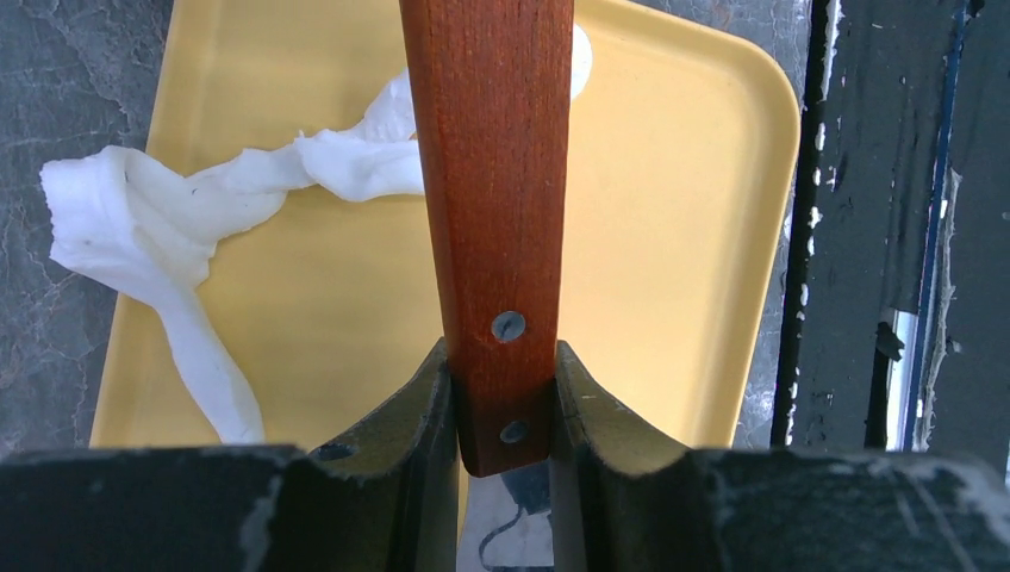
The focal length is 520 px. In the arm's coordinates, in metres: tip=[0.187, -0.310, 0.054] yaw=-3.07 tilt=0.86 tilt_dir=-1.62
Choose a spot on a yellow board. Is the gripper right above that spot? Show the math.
Yellow board: at (317, 292)
Going straight down, the gripper lands at: (506, 351)
Offset right in the picture ≈ -0.062 m
Offset up in the picture ≈ 0.016 m
Picture right, in the arm's axes = (cos(yaw), sin(yaw)) = (cos(-3.07), sin(-3.07)) = (-0.997, -0.072)
Picture up, in the arm's axes = (-sin(yaw), cos(yaw)) = (0.072, -0.997)
Move = offset right × picture right + offset up × picture up = -0.062 × (-0.997, -0.072) + 0.016 × (0.072, -0.997) = (0.063, -0.011) m
Goal = tip + move = (0.187, -0.310) + (0.063, -0.011) = (0.250, -0.321) m
Length of the move = √(0.063² + (-0.011)²) = 0.064 m
Lined up (within 0.02 m)? 0.064 ≥ 0.02, so no
